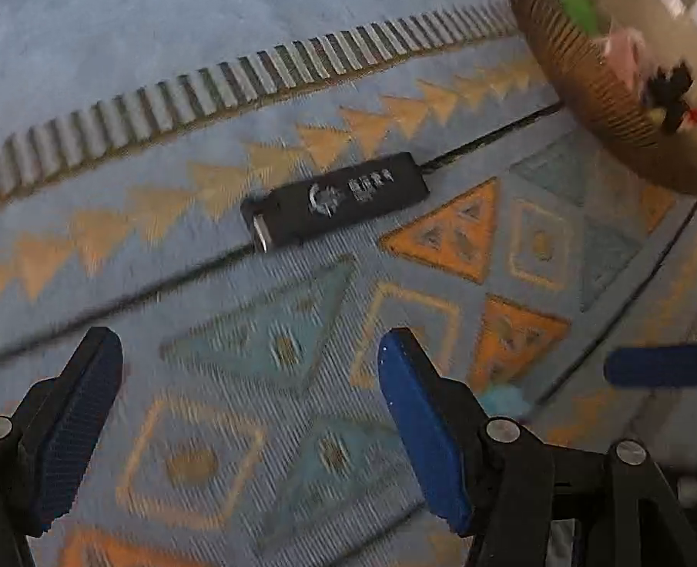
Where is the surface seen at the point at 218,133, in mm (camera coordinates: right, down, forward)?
(-55, -64, 189)

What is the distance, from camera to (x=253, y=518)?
16.0cm

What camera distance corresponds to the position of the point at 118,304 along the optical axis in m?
0.159

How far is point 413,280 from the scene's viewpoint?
20.7 centimetres

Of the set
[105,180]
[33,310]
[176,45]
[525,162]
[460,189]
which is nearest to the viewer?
[33,310]

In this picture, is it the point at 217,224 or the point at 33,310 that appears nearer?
the point at 33,310

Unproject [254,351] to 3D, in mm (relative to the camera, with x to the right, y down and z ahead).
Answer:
(-34, 26, 175)

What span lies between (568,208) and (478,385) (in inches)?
4.83

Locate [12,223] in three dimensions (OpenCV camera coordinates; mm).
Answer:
(-128, -20, 149)

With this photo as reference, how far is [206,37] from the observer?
198 millimetres

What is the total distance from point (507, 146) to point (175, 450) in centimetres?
22.4

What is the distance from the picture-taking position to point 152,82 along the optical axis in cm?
18.3

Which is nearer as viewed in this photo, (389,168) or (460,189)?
(389,168)

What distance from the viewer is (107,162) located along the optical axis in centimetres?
16.8

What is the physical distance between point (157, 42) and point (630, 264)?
0.304 meters

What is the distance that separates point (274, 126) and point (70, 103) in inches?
3.63

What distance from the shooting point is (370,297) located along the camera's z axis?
0.647 ft

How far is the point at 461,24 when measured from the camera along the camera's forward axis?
10.51 inches

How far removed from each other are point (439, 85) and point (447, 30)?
0.160 ft

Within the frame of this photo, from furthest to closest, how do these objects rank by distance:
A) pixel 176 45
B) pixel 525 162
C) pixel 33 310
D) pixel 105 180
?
pixel 525 162 > pixel 176 45 > pixel 105 180 > pixel 33 310

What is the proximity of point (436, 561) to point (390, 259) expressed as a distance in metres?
0.137

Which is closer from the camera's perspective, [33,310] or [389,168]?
[33,310]

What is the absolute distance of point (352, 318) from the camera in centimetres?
19.2
